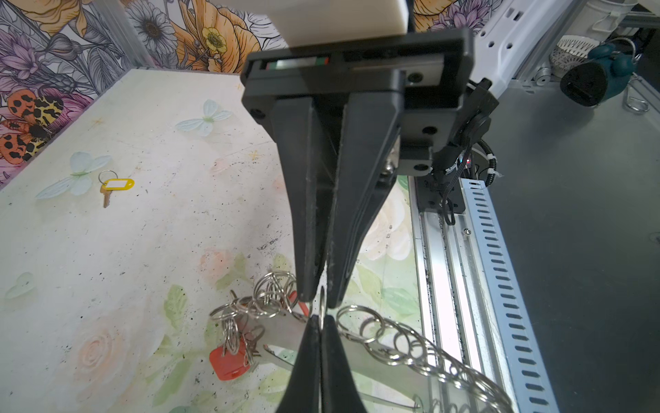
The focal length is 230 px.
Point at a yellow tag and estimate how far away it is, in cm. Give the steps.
Pixel: (113, 184)
Endpoints: (103, 185), (134, 184)
Size in pixels = sqrt((134 - 103)**2 + (185 - 184)**2) = 31 px
Physical size ~ 5.4 cm
Depth = focal length * physical size / size in pixels = 230 * 5.4 / 31 = 40.1 cm
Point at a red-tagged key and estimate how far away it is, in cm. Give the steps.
Pixel: (230, 369)
Endpoints: (213, 368), (245, 355)
Size in pixels = sqrt((245 - 213)**2 + (368 - 355)**2) = 35 px
Physical size ~ 3.7 cm
Depth = focal length * physical size / size in pixels = 230 * 3.7 / 35 = 24.3 cm
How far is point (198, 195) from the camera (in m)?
0.395
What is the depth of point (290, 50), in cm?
10.7
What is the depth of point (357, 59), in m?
0.095
